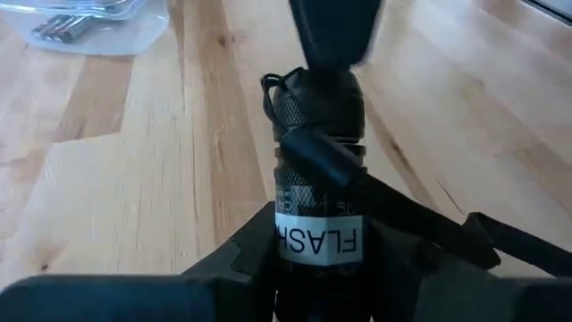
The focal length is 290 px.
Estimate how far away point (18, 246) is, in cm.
14.5
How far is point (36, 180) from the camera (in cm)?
17.2
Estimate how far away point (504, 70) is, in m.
0.233
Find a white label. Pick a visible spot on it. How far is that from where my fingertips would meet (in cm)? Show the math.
Where the fingertips would meet: pixel (314, 213), depth ≈ 11.0 cm
White label: pixel (320, 241), depth ≈ 7.1 cm
Forward = object depth - fingertip depth = 7.1 - 11.0 = -3.9 cm
Right of the fingertips ≈ -0.2 cm
Down from the fingertips ≈ 0.0 cm
Straight-line distance = √(forward² + right² + down²) = √((-3.9)² + (-0.2)² + 0.0²) = 3.9 cm
